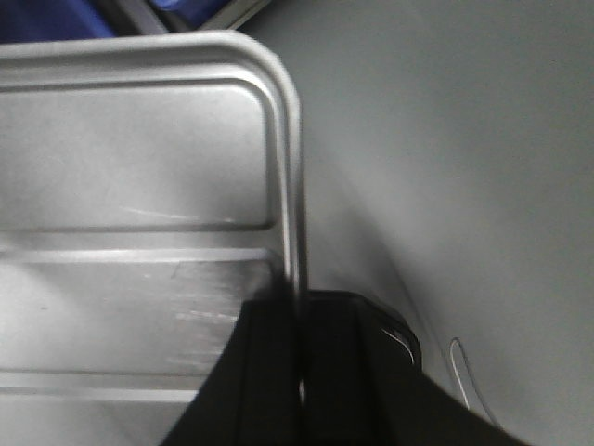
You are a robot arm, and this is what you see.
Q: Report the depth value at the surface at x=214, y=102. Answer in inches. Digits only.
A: 4.6
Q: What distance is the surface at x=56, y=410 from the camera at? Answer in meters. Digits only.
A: 0.150
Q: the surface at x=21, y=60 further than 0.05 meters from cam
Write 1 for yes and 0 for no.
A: 1
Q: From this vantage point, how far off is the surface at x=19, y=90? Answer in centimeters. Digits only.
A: 12.0
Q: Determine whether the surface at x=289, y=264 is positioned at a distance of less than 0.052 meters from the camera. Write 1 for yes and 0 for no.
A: 0
